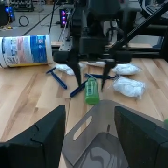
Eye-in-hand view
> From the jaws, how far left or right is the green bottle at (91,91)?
1.1 inches to the right.
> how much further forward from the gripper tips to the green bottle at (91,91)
It's 10.8 inches.
